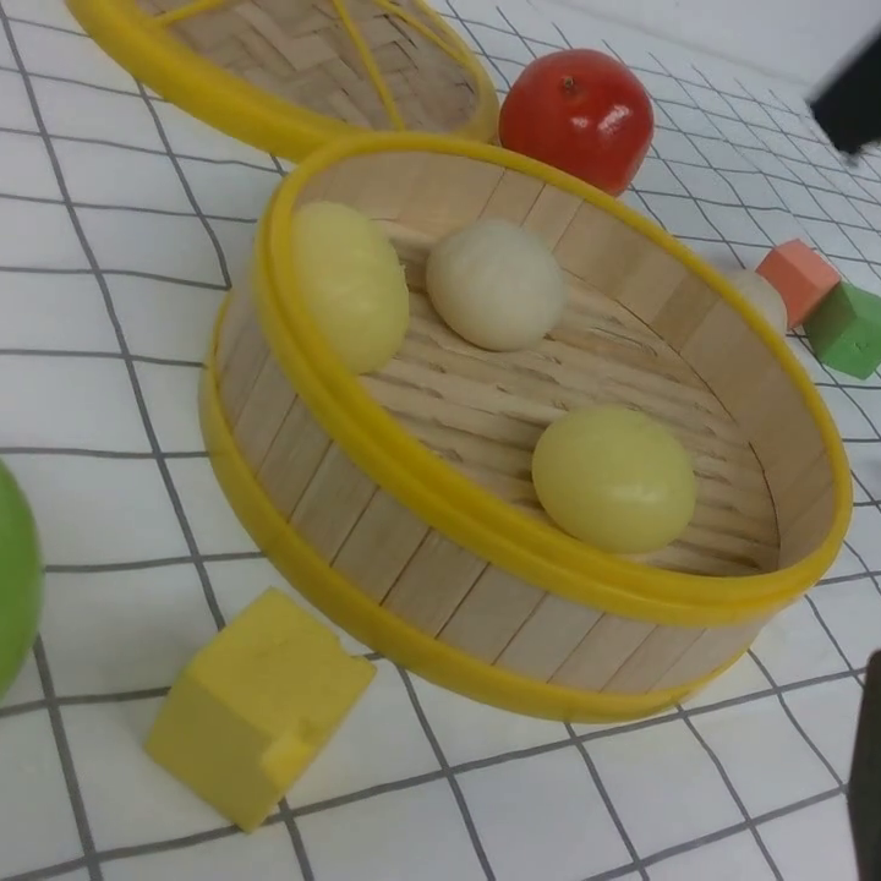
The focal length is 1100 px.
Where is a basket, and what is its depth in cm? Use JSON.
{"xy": [371, 463], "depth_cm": 28.7}
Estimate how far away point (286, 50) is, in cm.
48.2
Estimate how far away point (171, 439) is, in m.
0.334
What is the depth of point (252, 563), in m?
0.318
